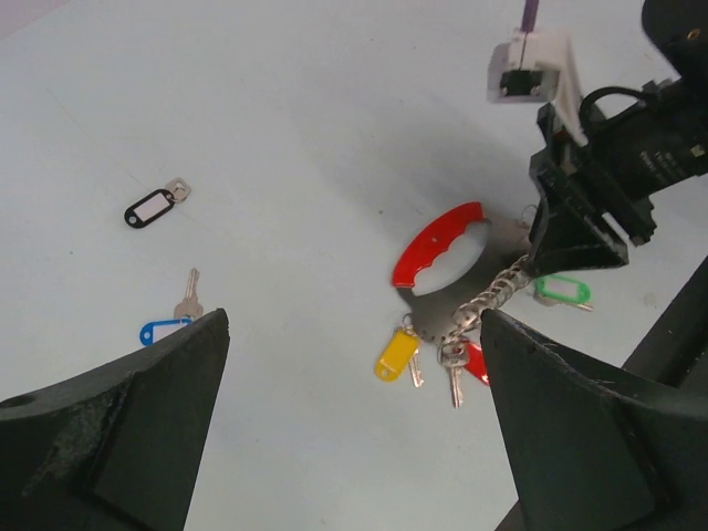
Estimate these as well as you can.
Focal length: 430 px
- Sweeping a vertical line from the image's left edge toward its right, would it reach the red curved handle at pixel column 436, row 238 before the blue-tagged key at pixel column 153, row 331? Answer in JSON.
- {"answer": "no"}
- After a 90-degree clockwise rotation of the image, is the red curved handle positioned below or above the blue-tagged key at pixel column 153, row 331? Answer in JSON.
- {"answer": "below"}
- When packing items in order from the camera's right side to its left side, would the gripper be packed after the silver key at pixel column 454, row 353? Answer in JSON.
- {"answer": "yes"}
